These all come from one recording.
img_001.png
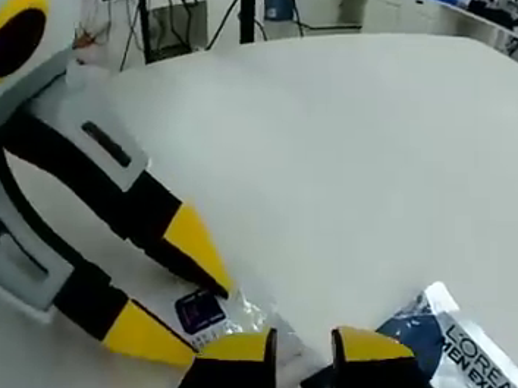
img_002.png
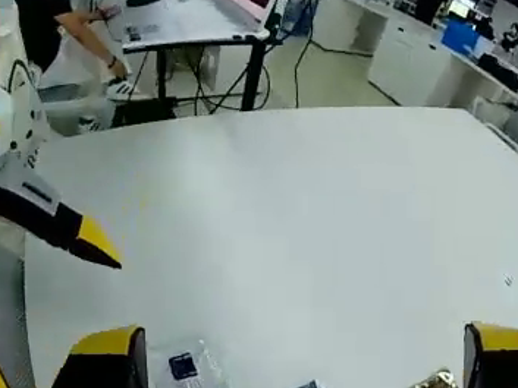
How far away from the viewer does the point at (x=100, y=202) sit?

0.354 m

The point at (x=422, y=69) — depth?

2.223 m

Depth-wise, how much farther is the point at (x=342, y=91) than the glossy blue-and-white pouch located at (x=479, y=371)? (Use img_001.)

0.227 m

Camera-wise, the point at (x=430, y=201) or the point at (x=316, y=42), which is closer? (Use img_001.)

the point at (x=430, y=201)

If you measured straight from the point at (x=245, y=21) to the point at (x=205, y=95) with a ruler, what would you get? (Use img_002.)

1.578 m

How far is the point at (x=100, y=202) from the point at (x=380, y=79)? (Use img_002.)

2.913 m

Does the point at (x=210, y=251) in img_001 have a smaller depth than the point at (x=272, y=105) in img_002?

yes

